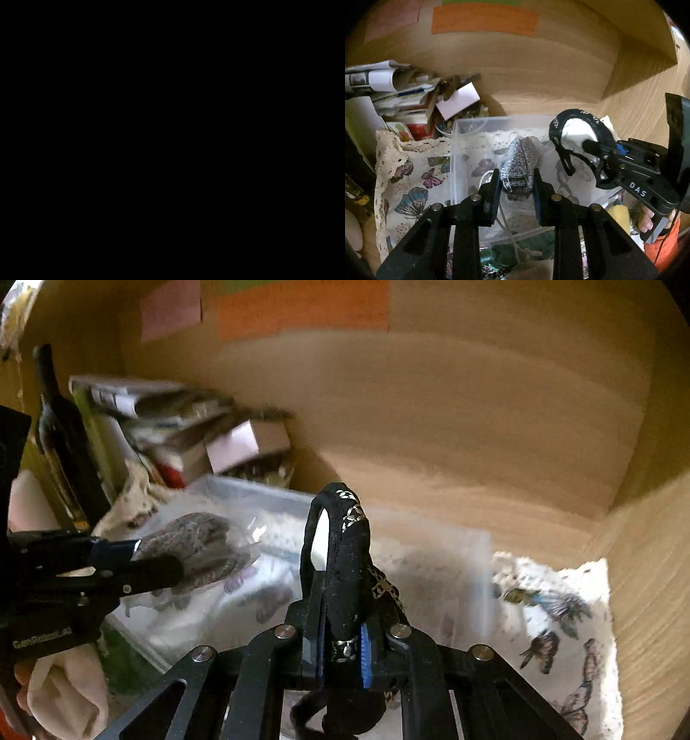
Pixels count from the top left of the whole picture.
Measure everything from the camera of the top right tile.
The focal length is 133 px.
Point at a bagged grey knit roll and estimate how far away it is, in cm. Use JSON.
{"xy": [519, 163], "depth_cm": 11.7}
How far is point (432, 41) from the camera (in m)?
0.156
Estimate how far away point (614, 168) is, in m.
0.116
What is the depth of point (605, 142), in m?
0.140
